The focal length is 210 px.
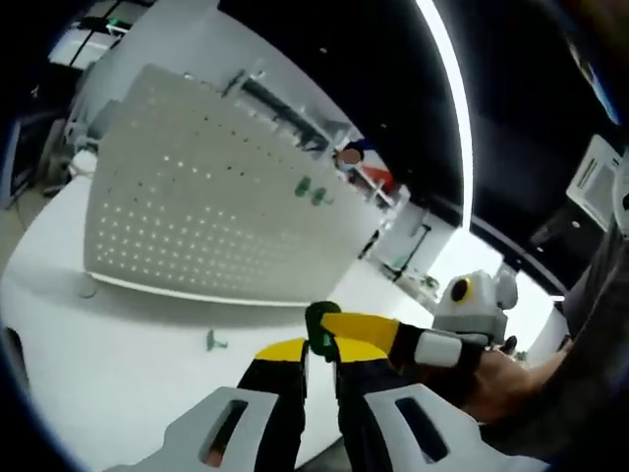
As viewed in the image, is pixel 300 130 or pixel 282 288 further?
pixel 300 130

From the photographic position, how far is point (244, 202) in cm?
35.5

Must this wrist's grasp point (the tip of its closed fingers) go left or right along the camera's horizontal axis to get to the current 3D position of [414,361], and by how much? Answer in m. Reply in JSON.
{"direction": "right", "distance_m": 0.063}

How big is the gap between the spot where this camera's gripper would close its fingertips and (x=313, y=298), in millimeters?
560

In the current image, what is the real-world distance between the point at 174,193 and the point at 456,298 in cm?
39.2

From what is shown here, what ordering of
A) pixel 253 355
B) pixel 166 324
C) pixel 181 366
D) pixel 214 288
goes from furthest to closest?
pixel 214 288 > pixel 253 355 > pixel 166 324 > pixel 181 366

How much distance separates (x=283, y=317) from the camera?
53.8 centimetres

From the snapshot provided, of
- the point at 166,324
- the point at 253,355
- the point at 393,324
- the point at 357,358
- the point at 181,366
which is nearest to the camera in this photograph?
the point at 357,358

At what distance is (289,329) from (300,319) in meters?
0.077

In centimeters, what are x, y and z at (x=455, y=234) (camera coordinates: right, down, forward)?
(374.7, -15.9, 478.6)

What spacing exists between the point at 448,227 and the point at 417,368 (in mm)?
6010

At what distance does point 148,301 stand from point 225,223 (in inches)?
8.69

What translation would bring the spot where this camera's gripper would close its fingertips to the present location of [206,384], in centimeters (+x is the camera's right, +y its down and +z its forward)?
(-16.9, 17.4, 10.9)

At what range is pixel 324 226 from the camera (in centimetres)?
51.7

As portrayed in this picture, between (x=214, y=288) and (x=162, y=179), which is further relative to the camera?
(x=214, y=288)

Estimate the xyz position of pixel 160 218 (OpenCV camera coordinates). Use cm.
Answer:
(-25.6, -3.5, 27.1)

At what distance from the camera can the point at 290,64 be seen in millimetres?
2136

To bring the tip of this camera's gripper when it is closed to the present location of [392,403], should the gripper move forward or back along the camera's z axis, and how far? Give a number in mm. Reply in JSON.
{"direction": "back", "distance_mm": 81}

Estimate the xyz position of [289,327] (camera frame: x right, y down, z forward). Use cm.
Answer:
(-7.2, 22.7, 50.7)

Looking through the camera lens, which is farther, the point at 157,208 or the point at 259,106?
the point at 259,106

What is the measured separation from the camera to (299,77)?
2.326m

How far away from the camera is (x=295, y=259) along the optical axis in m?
0.517

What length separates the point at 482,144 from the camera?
6.852 ft

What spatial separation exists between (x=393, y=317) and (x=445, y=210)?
5.247 m

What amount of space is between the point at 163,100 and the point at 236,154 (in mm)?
156

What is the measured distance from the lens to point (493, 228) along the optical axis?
3.744m

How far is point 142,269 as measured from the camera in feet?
0.931
